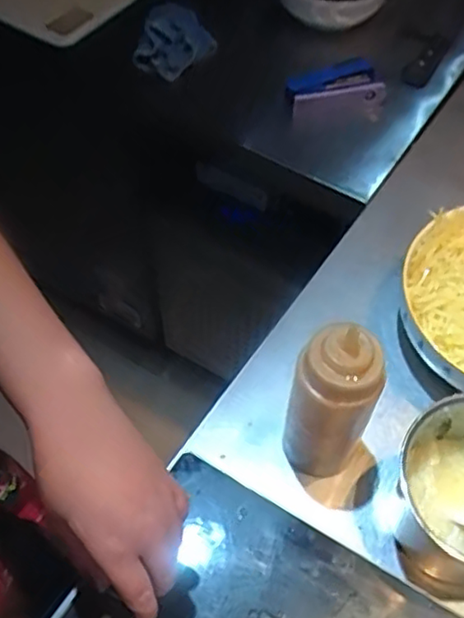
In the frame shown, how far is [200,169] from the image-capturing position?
0.952m

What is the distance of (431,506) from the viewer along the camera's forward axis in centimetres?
52.4

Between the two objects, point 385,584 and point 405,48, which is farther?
point 405,48

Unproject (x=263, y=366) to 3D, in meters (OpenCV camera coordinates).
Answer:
(0.031, 0.056, 0.623)

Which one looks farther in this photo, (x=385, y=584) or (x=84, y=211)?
(x=84, y=211)

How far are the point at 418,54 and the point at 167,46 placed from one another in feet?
1.102

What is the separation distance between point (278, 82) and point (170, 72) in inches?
6.89

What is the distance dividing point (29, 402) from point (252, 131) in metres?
0.568

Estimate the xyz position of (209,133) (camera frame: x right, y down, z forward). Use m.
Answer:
(-0.030, -0.233, 0.904)

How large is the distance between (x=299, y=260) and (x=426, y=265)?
285 millimetres

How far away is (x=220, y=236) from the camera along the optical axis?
1005mm

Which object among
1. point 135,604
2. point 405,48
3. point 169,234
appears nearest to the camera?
point 135,604

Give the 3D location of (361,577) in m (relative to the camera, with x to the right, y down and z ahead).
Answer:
(0.103, 0.214, 0.494)

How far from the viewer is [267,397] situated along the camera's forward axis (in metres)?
0.608

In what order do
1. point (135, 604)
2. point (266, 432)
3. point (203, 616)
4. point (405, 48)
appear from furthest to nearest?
point (405, 48) > point (266, 432) > point (203, 616) > point (135, 604)

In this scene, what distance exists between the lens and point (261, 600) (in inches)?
19.12

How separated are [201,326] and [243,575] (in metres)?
0.722

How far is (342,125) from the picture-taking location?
83.9 centimetres

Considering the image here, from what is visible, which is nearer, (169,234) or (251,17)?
(251,17)

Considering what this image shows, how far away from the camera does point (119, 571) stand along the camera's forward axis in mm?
367

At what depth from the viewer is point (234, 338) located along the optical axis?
1154mm

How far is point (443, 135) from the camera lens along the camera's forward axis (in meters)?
0.995

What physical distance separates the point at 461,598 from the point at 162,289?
81.4cm
